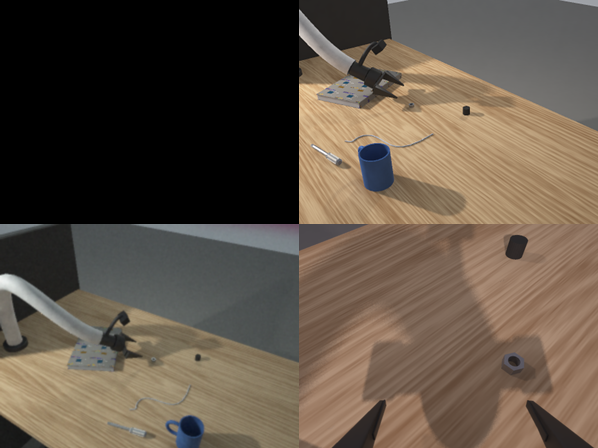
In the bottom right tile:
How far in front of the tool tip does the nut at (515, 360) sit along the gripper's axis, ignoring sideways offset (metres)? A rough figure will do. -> Roughly 0.05 m.
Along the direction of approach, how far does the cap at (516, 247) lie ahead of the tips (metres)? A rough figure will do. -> Roughly 0.19 m.
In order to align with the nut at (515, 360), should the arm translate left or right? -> Right.
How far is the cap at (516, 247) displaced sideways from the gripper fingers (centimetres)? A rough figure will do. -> Right by 8 cm.
